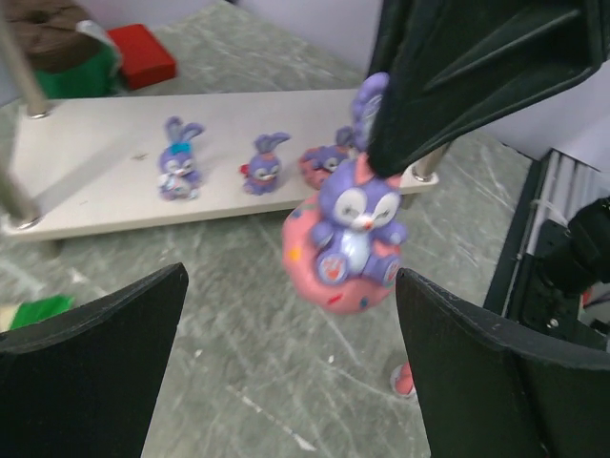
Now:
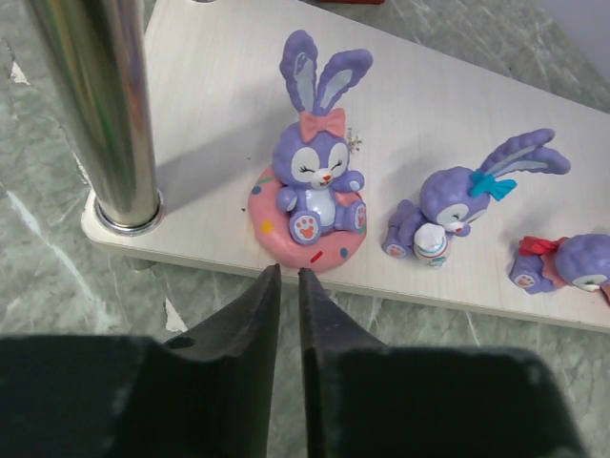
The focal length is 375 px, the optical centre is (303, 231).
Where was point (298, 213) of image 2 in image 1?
moved
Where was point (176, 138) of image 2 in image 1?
[43, 183]
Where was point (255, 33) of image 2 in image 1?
[77, 122]
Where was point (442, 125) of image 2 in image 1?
hidden
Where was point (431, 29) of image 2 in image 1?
[214, 79]
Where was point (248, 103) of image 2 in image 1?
[78, 156]
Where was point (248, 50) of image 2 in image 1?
[74, 132]
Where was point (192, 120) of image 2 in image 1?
[49, 173]
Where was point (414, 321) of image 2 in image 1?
[224, 239]
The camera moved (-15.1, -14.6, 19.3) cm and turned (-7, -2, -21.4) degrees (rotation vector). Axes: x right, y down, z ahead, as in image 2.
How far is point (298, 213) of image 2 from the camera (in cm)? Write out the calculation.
In image 1: it moved, so can't triangulate
Depth by eye ≈ 16.9 cm
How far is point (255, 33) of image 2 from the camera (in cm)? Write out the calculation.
In image 1: (77, 122)
Lens distortion: small
Corrected for the turn = (77, 122) rotated by (7, 2, 21.4) degrees = (147, -3)
Shift in x = 147 − 255 = -108 px
Pixels from centre = 147 − 303 = -156 px
Depth = (focal length × move right − pixels from centre × move ahead) ÷ shift = (375 × (-15.1) − (-156) × 19.3) ÷ (-108) = (-5662.5 − (-3010.8)) ÷ (-108) = -2651.7 ÷ (-108) = 24.6 cm
